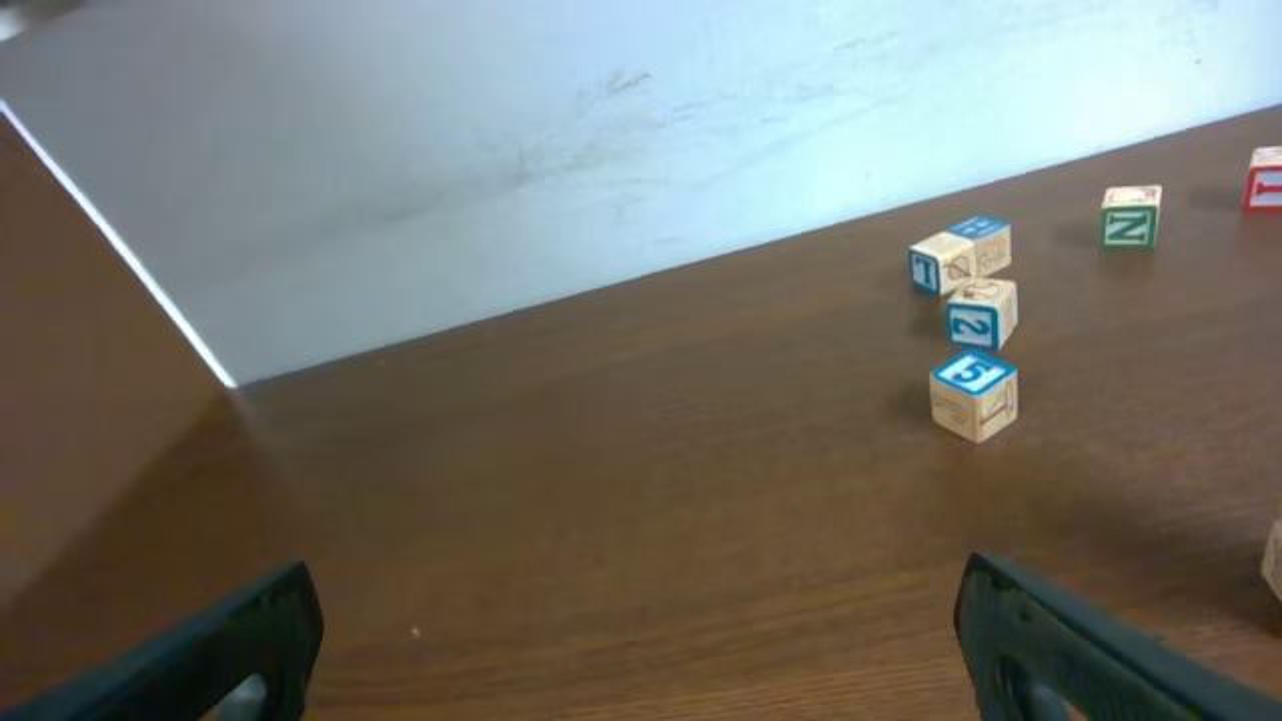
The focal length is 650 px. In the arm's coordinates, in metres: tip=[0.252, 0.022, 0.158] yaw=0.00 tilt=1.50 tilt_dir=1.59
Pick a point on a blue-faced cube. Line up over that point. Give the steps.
Blue-faced cube: pixel (976, 379)
Where the gripper would land: below the picture
Offset right in the picture ≈ 0.132 m
Offset up in the picture ≈ 0.207 m
Picture right, in the arm's axes = (cos(yaw), sin(yaw)) = (cos(0.00), sin(0.00)) = (1.000, 0.000)
Picture up, in the arm's axes = (-sin(yaw), cos(yaw)) = (0.000, 1.000)
Move = offset right × picture right + offset up × picture up = 0.132 × (1.000, 0.000) + 0.207 × (0.000, 1.000) = (0.132, 0.207) m
New position = tip + move = (0.252, 0.022) + (0.132, 0.207) = (0.384, 0.229) m
Distance to move = √(0.132² + 0.207²) = 0.246 m
Lined up before moving (within 0.02 m)? 0.246 ≥ 0.02, so no
